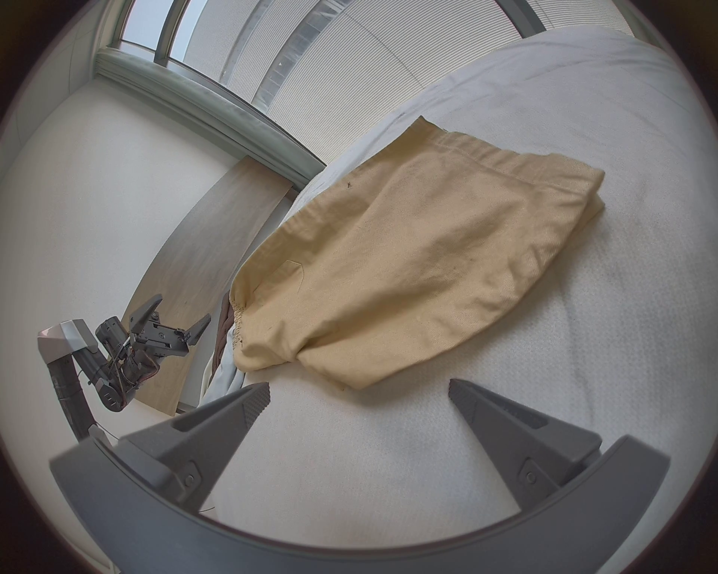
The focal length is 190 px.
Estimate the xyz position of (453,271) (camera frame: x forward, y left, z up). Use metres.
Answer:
(0.102, -0.053, 0.010)

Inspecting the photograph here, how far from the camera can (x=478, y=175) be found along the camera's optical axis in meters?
0.124

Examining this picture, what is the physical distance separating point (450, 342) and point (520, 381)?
0.121ft

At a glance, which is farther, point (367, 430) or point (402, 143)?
point (402, 143)

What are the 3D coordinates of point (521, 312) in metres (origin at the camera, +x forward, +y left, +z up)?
(0.074, -0.077, -0.012)

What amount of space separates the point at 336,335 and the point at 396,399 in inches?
2.35

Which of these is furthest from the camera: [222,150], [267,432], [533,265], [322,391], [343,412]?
[222,150]

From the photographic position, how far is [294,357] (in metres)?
0.158

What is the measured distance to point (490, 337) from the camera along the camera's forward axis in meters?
0.081

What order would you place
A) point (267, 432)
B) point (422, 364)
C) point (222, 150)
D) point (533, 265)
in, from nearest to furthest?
point (533, 265) < point (422, 364) < point (267, 432) < point (222, 150)

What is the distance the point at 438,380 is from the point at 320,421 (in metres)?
0.105

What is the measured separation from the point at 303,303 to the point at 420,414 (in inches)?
5.20

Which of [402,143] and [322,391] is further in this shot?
[402,143]

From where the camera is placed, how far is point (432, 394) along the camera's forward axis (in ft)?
0.296

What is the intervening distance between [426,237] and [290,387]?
0.657 ft

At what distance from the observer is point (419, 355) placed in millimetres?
92

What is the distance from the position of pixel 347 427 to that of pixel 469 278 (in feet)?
0.408

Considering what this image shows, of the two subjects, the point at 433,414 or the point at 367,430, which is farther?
the point at 367,430

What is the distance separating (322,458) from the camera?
0.378 ft

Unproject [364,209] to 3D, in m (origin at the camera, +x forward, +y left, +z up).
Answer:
(0.226, -0.007, 0.095)

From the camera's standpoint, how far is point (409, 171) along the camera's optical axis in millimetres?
191

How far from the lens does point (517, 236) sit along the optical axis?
0.267 feet

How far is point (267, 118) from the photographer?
3.017 feet
